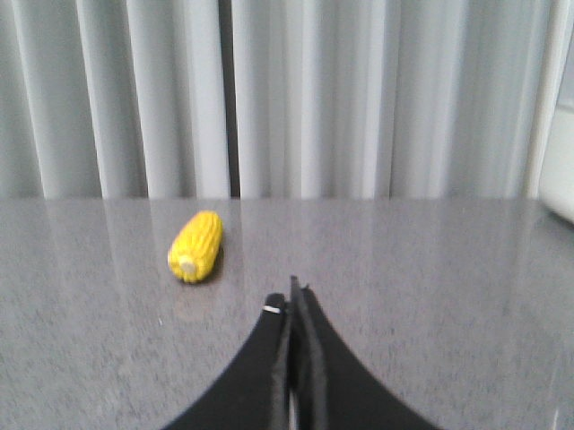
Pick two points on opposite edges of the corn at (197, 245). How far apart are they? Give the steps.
Actual size ≈ 5.1 cm
Endpoints: (175, 239), (217, 252)
Size in the image = √((217 - 175)² + (252 - 239)²) = 44 px
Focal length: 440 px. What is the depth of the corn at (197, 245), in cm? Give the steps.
Distance = focal length · actual size / size in the image = 440 · 5.1 / 44 = 51.0 cm
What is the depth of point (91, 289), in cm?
49.5
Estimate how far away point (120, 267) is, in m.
0.547
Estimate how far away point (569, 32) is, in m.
0.692
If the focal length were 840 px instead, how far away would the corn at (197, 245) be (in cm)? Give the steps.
Distance = focal length · actual size / size in the image = 840 · 5.1 / 44 = 97.4 cm
